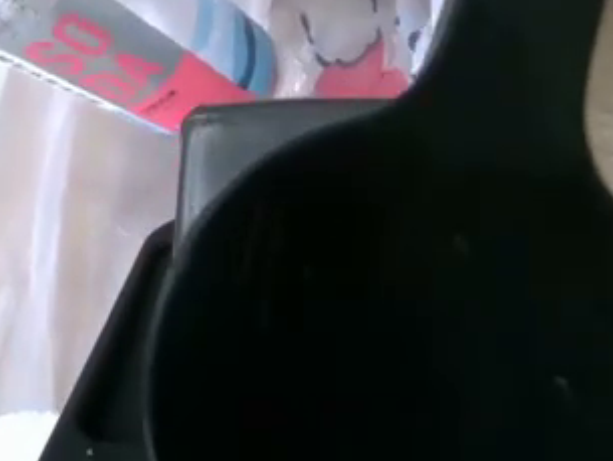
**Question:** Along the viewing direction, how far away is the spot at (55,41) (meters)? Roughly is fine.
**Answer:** 0.17 meters

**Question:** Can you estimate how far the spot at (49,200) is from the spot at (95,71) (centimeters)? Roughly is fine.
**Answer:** 13 centimeters

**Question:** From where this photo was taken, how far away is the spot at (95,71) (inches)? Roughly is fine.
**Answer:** 8 inches

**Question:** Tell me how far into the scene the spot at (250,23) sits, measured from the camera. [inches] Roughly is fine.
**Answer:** 10 inches

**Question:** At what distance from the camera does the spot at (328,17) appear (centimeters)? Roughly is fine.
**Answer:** 30 centimeters

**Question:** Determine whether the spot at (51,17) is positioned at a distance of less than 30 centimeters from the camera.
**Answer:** yep

